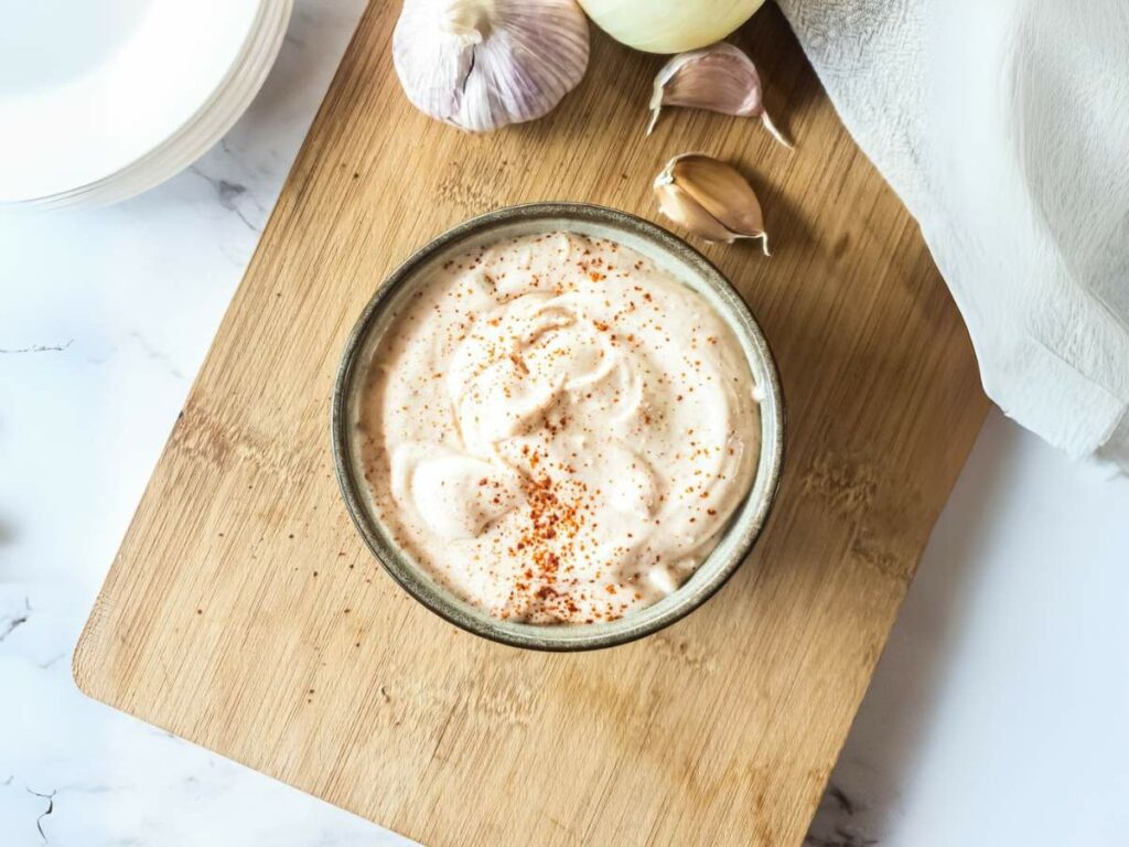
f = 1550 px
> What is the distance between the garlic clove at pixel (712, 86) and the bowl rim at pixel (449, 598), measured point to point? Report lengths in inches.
roughly 6.1in
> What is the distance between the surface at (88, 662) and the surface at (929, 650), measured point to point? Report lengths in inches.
roughly 10.0in
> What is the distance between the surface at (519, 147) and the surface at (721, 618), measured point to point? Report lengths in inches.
roughly 5.7in
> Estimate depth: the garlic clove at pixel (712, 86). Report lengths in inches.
roughly 16.7in
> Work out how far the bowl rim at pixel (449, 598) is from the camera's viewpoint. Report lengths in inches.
roughly 16.1in
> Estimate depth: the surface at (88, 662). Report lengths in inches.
roughly 18.0in
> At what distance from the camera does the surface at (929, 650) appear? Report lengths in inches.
roughly 18.8in
